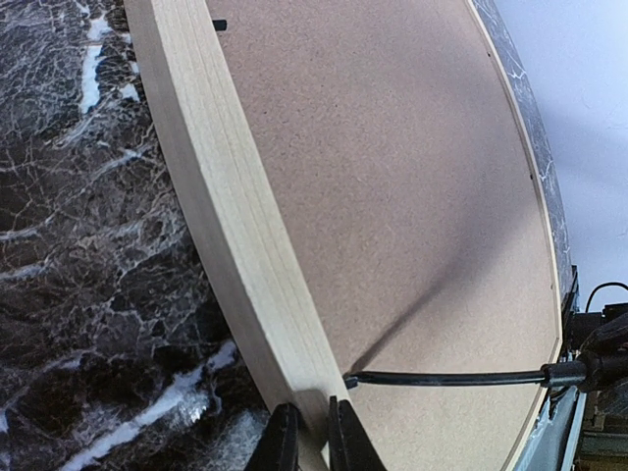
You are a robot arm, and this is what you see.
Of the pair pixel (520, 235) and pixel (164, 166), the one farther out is pixel (520, 235).
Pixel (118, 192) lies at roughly 0.088 metres from the camera.
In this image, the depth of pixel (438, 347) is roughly 0.145 metres.
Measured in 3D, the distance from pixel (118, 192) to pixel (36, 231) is 0.027 metres.
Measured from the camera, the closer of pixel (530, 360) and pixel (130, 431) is pixel (130, 431).
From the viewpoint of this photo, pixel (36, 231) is 0.072 metres away.
